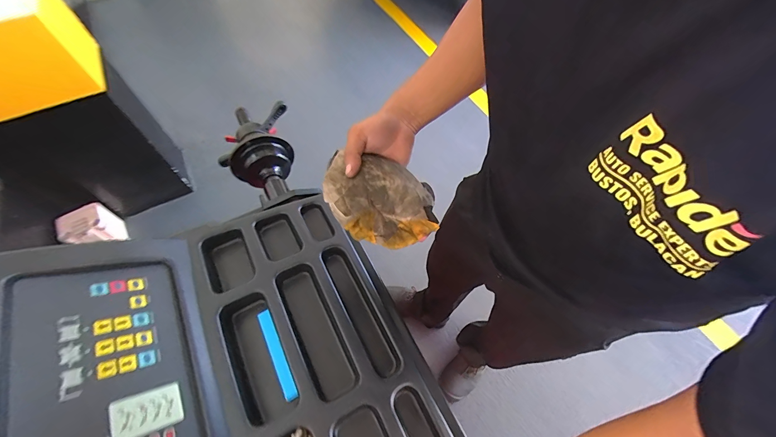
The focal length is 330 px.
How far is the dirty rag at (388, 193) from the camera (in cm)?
45.5
